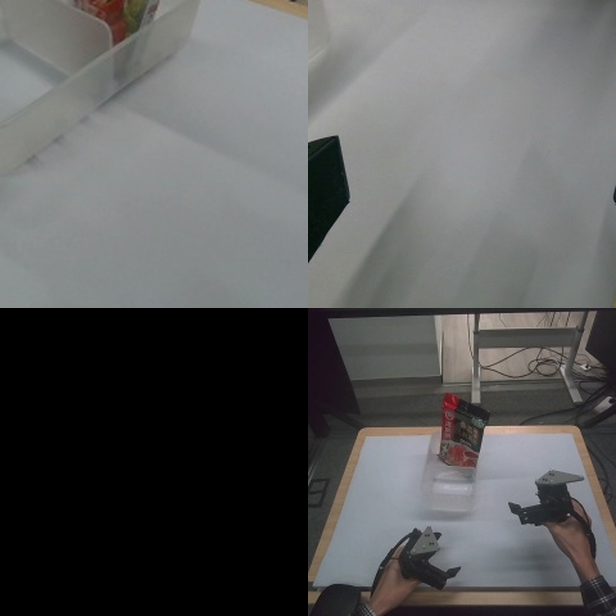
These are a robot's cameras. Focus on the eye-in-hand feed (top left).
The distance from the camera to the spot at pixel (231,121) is 289 millimeters.
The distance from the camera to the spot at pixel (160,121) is 283 millimeters.
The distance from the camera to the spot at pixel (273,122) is 290 millimeters.
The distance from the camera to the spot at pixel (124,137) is 271 millimeters.
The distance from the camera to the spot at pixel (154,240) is 224 millimeters.
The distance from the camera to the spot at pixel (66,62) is 300 millimeters.
